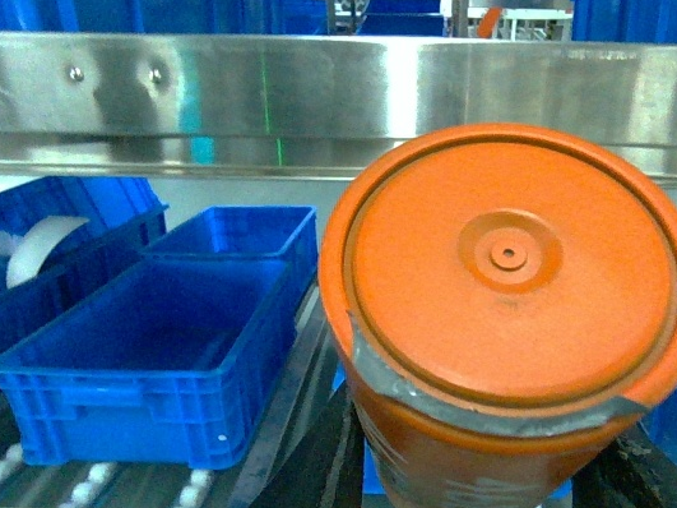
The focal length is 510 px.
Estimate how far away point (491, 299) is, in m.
0.061
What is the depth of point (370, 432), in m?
0.078
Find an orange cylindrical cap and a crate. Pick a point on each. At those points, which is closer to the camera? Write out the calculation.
Orange cylindrical cap: at (515, 291), depth: about 6.2 cm
Crate: at (203, 347), depth: about 101.3 cm
Depths: 6.2 < 101.3
Answer: orange cylindrical cap
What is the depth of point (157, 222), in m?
1.370
